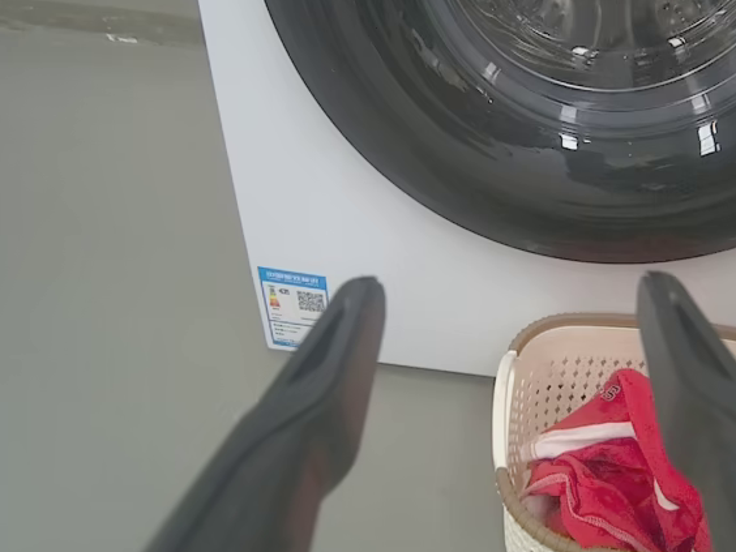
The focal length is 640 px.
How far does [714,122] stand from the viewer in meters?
0.435

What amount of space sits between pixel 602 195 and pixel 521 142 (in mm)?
74

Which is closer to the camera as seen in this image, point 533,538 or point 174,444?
point 533,538

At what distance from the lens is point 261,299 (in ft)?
2.231

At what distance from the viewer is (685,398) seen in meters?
0.073

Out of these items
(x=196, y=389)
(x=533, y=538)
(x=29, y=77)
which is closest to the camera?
(x=533, y=538)

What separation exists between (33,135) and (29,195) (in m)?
0.199

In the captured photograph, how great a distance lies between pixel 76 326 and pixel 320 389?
2.616ft

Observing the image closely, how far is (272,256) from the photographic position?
63.7 cm

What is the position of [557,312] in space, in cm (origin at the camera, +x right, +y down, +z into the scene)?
(18.2, 3.7, 58.8)

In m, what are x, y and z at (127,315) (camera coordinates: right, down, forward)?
(-0.273, 0.046, 0.824)

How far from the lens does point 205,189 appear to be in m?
1.017

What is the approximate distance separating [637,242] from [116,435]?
53.2 cm

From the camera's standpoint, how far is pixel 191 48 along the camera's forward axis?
1.441 metres

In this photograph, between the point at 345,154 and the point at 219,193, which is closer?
the point at 345,154

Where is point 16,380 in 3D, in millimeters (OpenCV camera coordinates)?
(-359, 108, 758)

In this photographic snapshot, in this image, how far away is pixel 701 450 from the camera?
70mm

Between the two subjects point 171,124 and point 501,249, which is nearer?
point 501,249

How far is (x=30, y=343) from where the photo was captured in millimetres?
797

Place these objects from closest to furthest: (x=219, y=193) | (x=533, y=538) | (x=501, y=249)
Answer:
(x=533, y=538) → (x=501, y=249) → (x=219, y=193)

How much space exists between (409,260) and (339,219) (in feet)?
0.238

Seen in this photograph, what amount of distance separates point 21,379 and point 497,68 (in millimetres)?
599

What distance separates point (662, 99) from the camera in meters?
0.456
